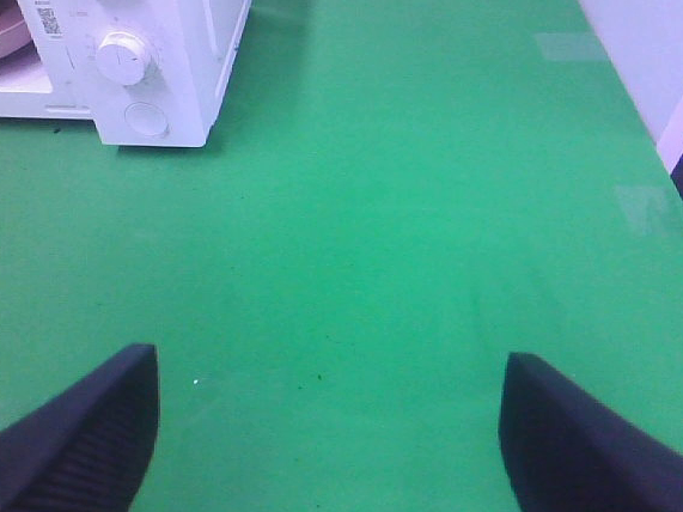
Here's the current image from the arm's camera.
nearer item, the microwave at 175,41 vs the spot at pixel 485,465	spot at pixel 485,465
